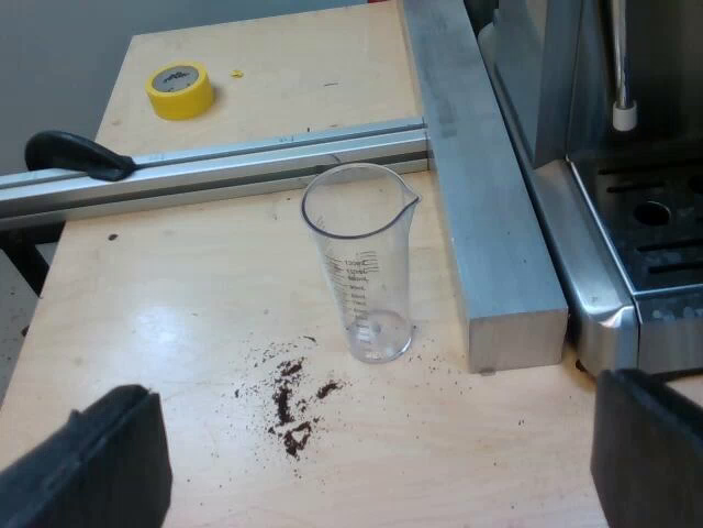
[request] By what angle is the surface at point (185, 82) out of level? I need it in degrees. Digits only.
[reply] 2
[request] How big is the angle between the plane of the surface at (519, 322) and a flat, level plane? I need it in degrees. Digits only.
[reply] 87
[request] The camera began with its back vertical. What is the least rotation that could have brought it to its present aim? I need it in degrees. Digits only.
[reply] 46
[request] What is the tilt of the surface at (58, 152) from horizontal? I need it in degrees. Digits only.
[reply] 75
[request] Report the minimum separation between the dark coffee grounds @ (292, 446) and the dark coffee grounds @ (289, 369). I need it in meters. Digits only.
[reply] 0.034
